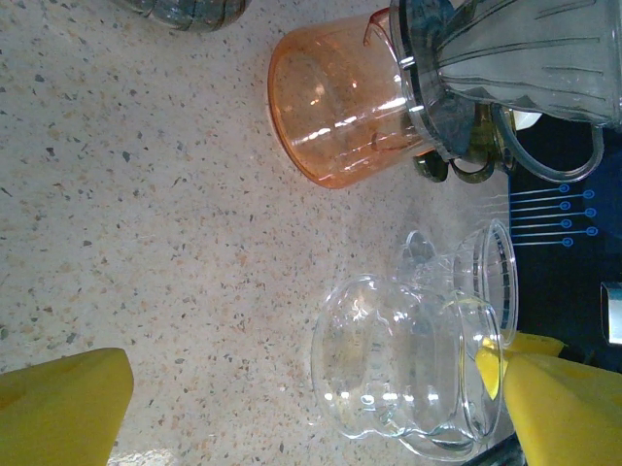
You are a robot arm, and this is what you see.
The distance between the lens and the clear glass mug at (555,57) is 14 centimeters.
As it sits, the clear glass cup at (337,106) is 8 centimeters tall.
